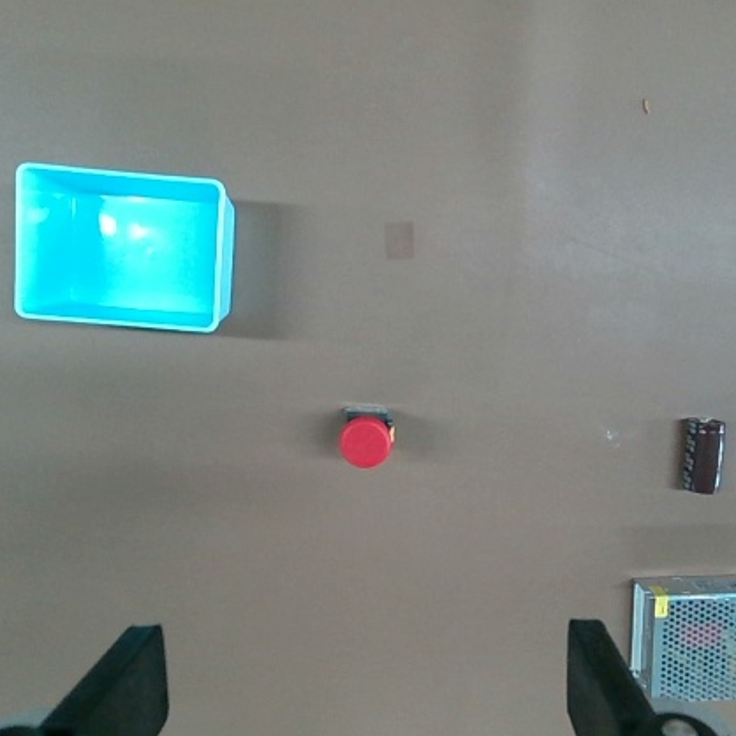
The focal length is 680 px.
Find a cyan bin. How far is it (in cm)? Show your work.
Position in the image: (122, 247)
Edge pixels: (116, 324), (128, 173)
Apparent size = √((128 − 116)² + (324 − 173)²) = 151 px
True size ≈ 11.6 cm
Distance from the camera = focal length × true size / apparent size = 680 × 11.6 / 151 = 52.2 cm
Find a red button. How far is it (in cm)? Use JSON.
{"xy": [365, 439], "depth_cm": 51.9}
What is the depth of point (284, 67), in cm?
54.2
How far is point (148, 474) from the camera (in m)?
0.584
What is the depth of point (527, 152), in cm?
56.0
